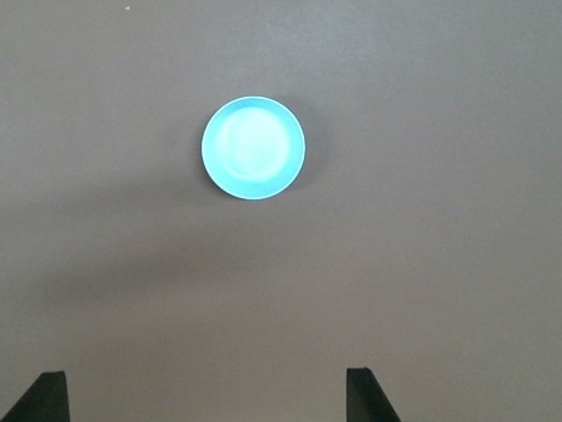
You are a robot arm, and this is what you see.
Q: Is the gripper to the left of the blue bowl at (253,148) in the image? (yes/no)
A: Yes.
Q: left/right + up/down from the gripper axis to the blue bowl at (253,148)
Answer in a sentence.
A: To center the blue bowl at (253,148) on the tool axis, the gripper moves 3.3 cm right and 8.0 cm up.
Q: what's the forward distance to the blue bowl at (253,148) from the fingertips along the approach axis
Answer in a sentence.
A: In the pointing direction, the distance still to close between the jaws and the blue bowl at (253,148) is 43.6 cm.
